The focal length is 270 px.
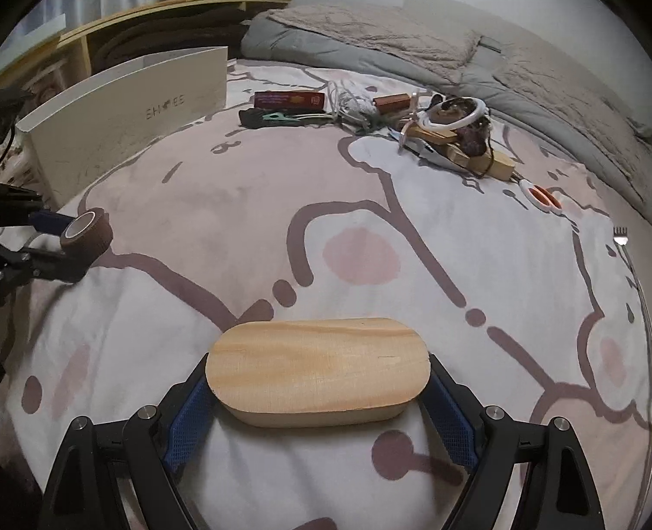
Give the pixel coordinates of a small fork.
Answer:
[621, 236]

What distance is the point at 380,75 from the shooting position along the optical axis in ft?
2.108

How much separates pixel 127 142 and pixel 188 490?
1.146ft

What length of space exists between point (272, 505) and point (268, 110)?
360 mm

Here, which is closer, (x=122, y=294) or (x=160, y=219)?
(x=122, y=294)

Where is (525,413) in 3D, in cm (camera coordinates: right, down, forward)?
(10.4, 7.4, 9.3)

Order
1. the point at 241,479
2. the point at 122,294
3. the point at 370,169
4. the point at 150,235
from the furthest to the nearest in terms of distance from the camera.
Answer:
1. the point at 370,169
2. the point at 150,235
3. the point at 122,294
4. the point at 241,479

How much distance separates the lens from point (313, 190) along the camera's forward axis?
0.193m

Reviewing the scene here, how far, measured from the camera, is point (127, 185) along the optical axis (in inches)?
7.91

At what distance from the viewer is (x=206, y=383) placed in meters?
0.086

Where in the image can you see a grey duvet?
[405,44]

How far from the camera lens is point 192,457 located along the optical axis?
0.074 m

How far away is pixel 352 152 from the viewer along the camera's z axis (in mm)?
245

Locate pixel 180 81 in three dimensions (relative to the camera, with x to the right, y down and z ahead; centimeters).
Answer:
(-18.9, -24.8, 25.3)

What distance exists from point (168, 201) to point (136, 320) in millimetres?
108

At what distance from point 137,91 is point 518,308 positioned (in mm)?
420

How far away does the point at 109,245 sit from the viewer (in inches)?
5.77

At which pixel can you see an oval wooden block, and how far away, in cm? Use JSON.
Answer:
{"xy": [318, 369], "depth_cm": 8.7}

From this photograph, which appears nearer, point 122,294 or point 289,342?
point 289,342

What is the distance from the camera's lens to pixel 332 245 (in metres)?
0.157
